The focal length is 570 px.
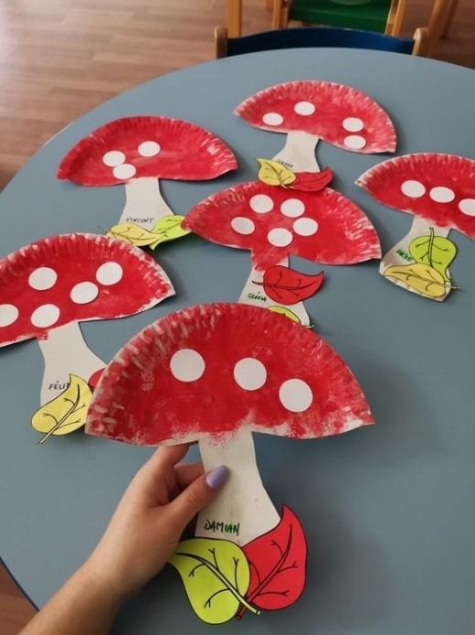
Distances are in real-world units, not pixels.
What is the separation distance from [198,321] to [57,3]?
2.57 m

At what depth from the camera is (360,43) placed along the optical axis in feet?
3.96

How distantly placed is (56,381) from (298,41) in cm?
92

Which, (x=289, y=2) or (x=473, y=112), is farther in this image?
(x=289, y=2)

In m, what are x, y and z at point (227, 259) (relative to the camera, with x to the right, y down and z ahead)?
(-0.01, -0.08, 0.80)

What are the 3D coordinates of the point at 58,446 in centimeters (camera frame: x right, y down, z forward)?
(-19, 14, 62)

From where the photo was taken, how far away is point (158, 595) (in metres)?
0.54

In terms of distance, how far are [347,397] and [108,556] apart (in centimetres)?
30

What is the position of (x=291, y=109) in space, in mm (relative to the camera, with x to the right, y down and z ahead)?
(96, -365, 1010)

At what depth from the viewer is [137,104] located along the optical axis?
1027 millimetres

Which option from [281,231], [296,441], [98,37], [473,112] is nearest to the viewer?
[296,441]

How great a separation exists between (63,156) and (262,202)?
0.34 metres

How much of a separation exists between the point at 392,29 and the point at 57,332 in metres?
1.54

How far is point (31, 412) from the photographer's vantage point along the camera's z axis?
0.65 meters

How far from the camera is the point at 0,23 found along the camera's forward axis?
2.55m

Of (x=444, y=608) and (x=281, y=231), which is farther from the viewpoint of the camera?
(x=281, y=231)

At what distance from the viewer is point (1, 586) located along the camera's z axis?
1.14 metres

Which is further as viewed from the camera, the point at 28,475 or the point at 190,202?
the point at 190,202

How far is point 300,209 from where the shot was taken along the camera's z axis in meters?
0.85

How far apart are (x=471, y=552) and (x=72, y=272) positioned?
1.88 ft

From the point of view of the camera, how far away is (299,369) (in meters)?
0.67

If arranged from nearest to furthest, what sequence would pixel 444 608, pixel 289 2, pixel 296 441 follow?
pixel 444 608, pixel 296 441, pixel 289 2

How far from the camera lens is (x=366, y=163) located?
933 mm
